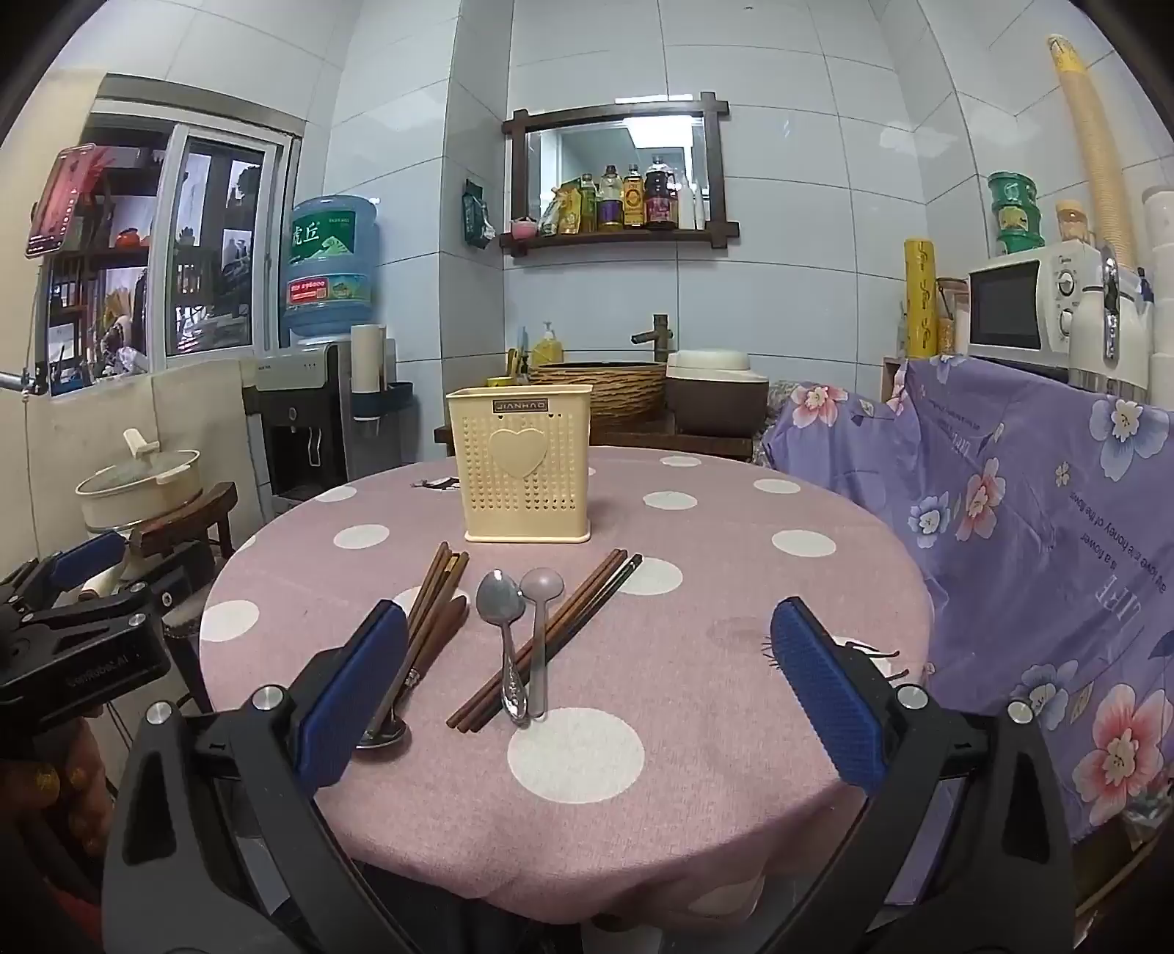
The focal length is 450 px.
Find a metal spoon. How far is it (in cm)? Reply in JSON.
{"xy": [540, 584], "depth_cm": 35.8}
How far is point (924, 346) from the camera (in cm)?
96.4
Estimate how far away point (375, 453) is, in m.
1.14
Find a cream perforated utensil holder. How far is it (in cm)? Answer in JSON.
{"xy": [519, 442], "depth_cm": 42.9}
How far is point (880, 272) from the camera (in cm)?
112.1
